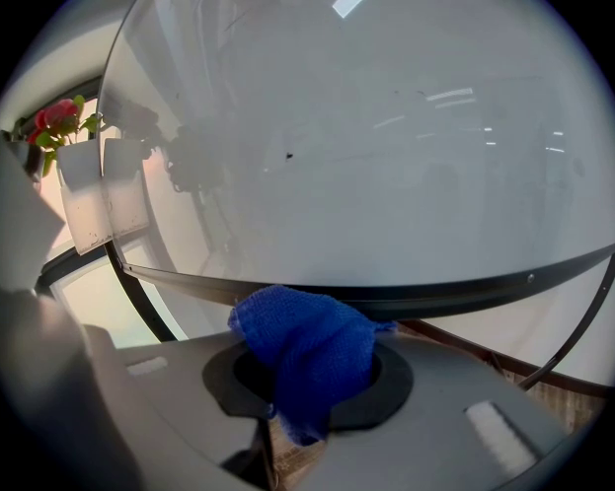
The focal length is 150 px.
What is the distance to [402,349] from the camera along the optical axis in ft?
0.194

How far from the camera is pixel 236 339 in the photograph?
6.9cm

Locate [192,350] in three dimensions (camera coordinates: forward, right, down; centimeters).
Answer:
(5.5, -5.7, 5.3)

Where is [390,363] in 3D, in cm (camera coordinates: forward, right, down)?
(5.4, 3.8, 5.5)

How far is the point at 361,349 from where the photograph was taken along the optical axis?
0.210 ft

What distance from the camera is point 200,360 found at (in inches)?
1.98

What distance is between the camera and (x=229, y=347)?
6.3 centimetres

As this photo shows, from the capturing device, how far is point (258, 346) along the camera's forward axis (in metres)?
0.069

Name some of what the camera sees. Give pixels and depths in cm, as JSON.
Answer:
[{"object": "cloth", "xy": [303, 352], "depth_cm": 6.9}]

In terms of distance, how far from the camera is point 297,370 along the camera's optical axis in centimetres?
6.9

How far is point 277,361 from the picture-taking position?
0.072 meters

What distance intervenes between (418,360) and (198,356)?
0.102 metres
